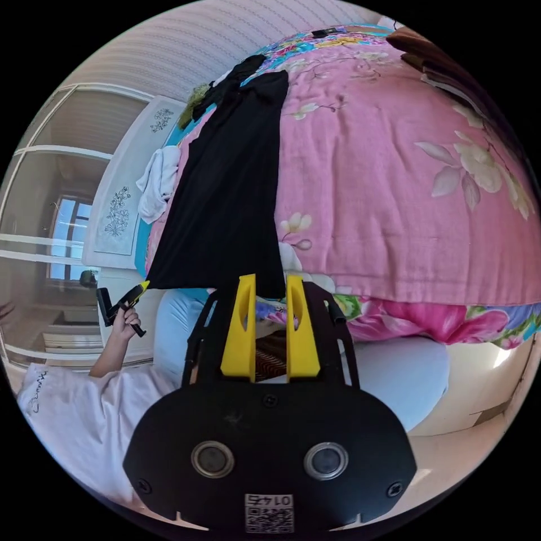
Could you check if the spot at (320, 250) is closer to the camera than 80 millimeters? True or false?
false
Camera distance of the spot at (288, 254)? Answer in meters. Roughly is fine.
0.20
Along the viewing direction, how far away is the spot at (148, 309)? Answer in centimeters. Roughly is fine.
121
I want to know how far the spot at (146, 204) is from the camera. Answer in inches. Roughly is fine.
22
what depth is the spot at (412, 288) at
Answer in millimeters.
119
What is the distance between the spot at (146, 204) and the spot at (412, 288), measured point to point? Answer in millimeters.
936
